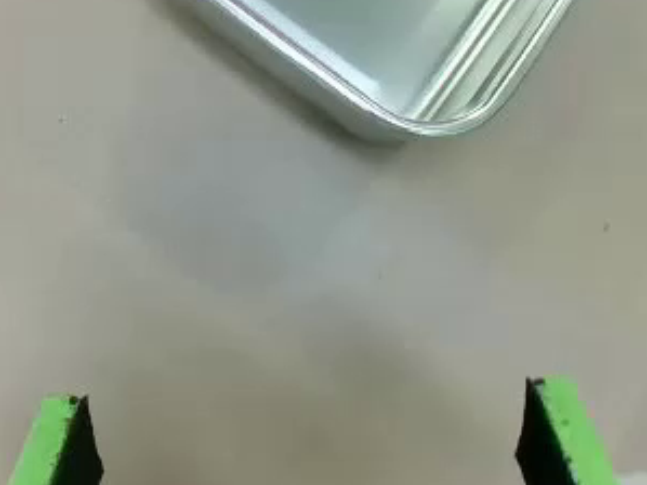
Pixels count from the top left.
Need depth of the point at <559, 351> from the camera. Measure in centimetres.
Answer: 27.1 cm or so.
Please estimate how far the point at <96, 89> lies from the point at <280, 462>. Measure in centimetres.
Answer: About 13.6 cm apart.
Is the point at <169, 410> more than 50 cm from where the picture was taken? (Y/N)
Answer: N
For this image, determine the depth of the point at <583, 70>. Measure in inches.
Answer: The depth is 11.0 in.
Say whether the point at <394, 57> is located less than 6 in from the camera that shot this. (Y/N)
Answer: N
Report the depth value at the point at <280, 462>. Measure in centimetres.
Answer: Depth: 24.9 cm.
